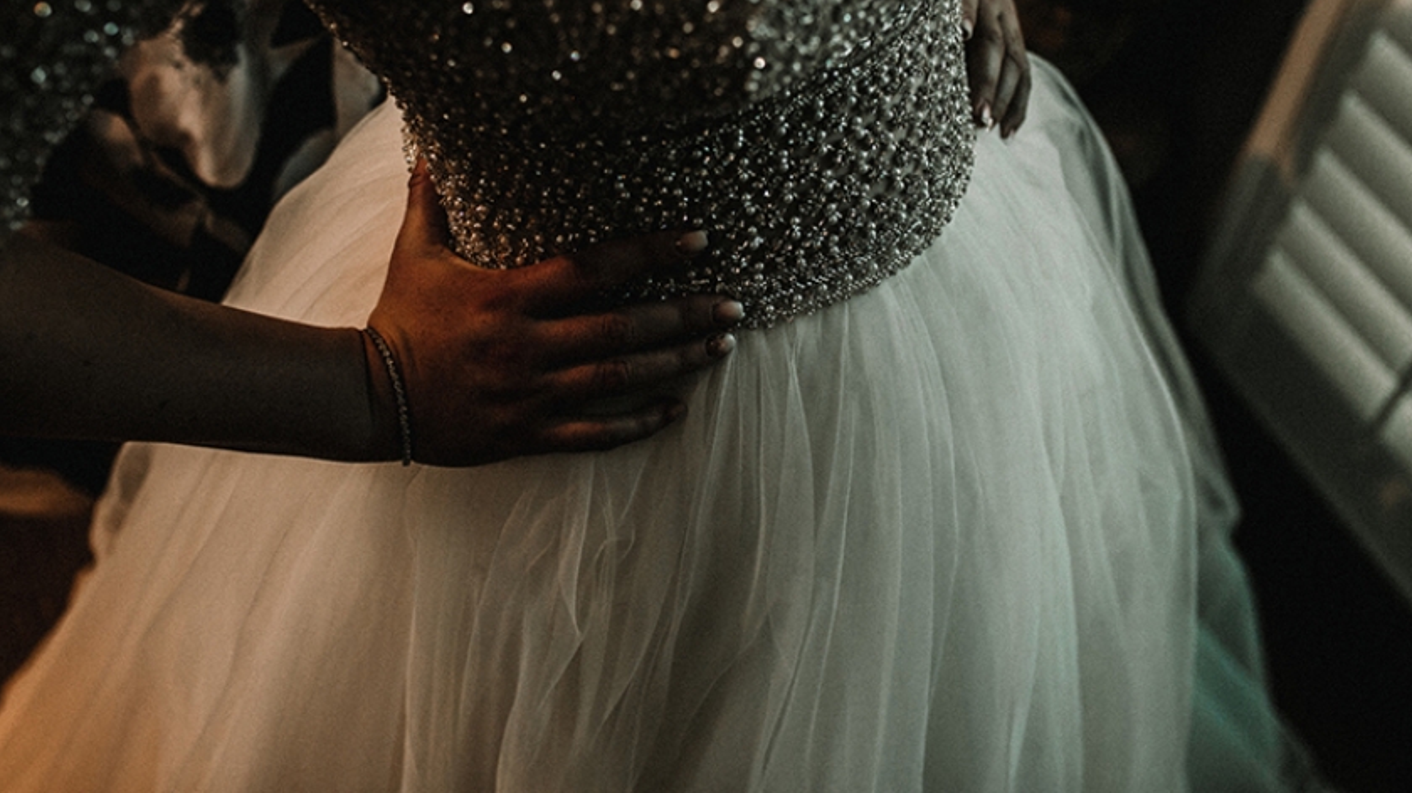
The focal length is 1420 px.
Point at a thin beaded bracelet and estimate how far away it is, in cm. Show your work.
Location: (399, 392)
Endpoints: (372, 328), (409, 466)
Size in pixels = √((409 − 372)² + (466 − 328)²) = 143 px
True size ≈ 6.0 cm
Distance from the camera = focal length × true size ÷ size in pixels = 1420 × 6.0 ÷ 143 = 59.6 cm
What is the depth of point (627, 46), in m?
0.47
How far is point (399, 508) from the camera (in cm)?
65.3
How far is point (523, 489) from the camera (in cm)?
62.9
